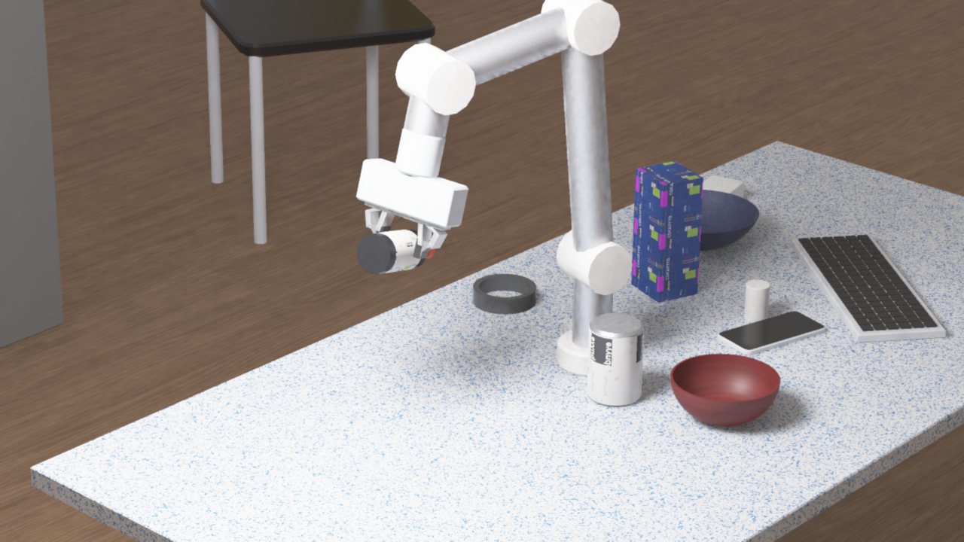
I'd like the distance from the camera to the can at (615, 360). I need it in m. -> about 3.32 metres
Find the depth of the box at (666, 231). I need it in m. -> about 3.63 metres
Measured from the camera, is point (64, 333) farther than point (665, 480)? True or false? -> true
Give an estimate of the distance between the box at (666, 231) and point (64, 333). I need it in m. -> about 1.79 metres
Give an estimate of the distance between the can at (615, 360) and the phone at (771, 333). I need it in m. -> about 0.34 metres
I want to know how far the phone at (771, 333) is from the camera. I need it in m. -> about 3.56 metres
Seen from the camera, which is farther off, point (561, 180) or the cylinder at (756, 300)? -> point (561, 180)
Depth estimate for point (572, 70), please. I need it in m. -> about 3.26 metres
